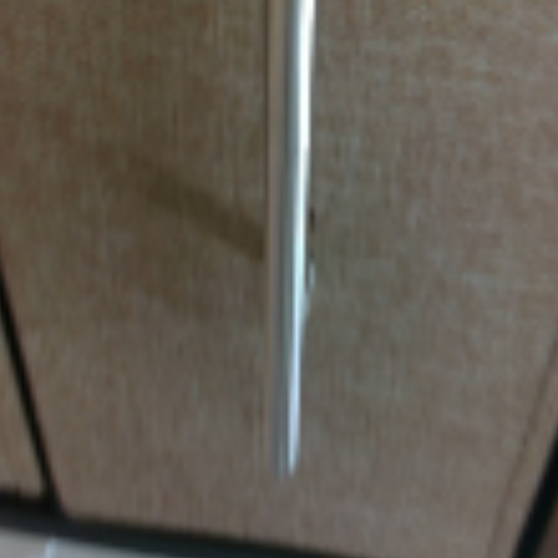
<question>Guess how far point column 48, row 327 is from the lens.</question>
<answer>23.1 centimeters</answer>
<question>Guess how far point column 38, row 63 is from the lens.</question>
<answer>18.2 centimeters</answer>
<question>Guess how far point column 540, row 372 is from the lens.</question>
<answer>21.5 centimeters</answer>
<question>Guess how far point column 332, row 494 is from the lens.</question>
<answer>25.9 centimeters</answer>
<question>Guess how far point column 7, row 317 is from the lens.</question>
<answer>23.2 centimeters</answer>
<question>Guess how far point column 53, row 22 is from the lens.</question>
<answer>17.6 centimeters</answer>
